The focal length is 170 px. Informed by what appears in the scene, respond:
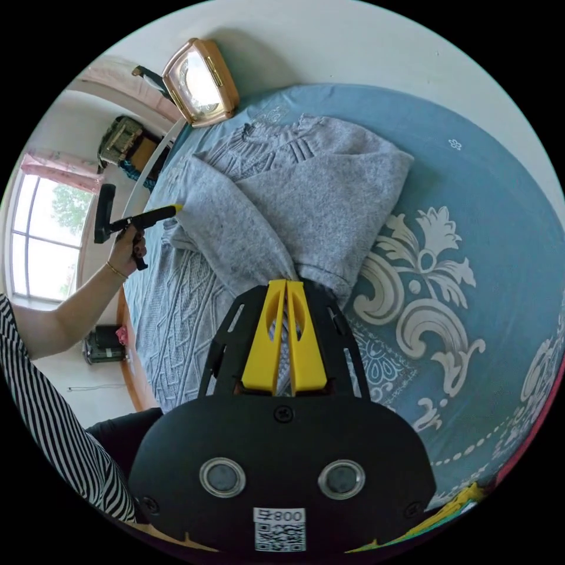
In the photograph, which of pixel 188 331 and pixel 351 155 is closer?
pixel 351 155

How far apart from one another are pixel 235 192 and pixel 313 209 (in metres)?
0.127

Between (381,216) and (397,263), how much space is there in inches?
1.96

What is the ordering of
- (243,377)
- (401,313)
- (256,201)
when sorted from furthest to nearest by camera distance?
(256,201) → (401,313) → (243,377)

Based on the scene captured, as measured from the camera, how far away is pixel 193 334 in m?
0.263

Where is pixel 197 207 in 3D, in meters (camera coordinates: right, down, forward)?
(-0.167, -0.152, 0.268)

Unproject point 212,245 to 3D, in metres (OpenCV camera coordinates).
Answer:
(-0.109, -0.063, 0.229)

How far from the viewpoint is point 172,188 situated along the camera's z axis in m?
0.426

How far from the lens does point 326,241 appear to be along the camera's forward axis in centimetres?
15.4

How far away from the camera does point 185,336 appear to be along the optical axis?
0.275 metres

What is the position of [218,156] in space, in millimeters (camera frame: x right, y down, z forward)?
(-150, -294, 286)

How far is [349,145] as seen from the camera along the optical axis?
152 millimetres

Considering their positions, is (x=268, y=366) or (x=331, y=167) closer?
(x=268, y=366)

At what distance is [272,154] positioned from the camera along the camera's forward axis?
0.215 meters

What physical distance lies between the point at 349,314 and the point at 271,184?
0.193 meters

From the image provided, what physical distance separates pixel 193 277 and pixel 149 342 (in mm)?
292

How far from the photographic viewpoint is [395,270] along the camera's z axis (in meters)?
0.142

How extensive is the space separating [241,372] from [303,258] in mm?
128

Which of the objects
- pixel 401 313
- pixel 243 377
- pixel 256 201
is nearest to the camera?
pixel 243 377

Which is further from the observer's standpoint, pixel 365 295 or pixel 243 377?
pixel 365 295

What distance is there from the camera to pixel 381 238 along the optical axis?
151 mm

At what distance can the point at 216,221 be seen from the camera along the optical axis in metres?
0.238

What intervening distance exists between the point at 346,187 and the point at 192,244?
0.271m
